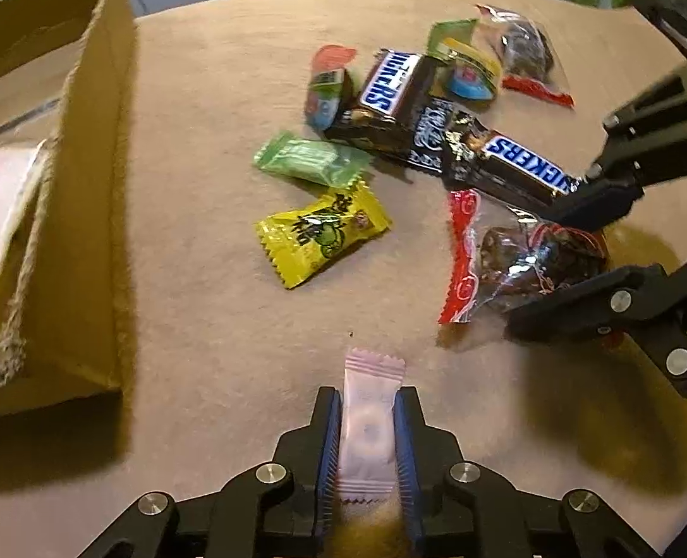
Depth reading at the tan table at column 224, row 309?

4.9 in.

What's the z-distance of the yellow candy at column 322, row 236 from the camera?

5.3 in.

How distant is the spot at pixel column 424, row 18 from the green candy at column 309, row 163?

6.2 in.

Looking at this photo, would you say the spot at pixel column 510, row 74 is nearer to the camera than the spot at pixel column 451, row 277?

No.

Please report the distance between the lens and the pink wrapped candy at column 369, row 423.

4.4 in.

